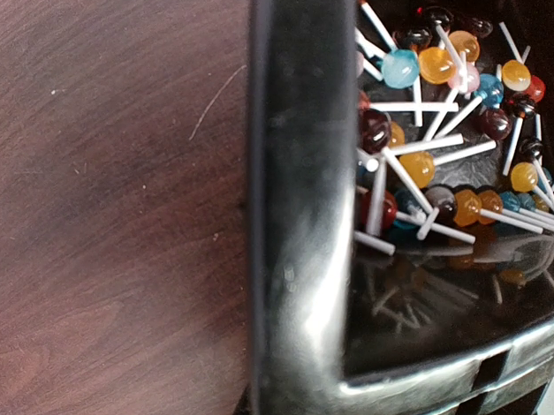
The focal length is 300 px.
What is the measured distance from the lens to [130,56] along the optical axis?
150 mm

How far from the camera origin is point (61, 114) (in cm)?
14.4

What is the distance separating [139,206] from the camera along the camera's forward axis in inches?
6.18

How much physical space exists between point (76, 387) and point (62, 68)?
0.216m

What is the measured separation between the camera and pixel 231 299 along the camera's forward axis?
16.9 cm

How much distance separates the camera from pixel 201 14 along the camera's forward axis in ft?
0.509

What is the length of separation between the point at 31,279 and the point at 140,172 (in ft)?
0.350

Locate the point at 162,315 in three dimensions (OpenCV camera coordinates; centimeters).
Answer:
(-7.0, 6.5, 16.2)

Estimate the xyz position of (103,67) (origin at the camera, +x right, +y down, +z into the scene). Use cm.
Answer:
(-10.6, -8.6, 14.7)

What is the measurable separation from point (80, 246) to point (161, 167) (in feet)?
0.230

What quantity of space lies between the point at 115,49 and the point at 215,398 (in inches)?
9.26

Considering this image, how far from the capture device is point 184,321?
0.542 ft

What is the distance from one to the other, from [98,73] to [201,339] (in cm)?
17.6

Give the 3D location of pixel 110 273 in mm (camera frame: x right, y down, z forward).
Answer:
(-99, 38, 156)

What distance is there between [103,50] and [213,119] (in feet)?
0.286

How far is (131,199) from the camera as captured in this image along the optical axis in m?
0.156

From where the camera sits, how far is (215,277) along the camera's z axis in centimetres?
16.7

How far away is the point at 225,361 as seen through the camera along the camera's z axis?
0.561 feet
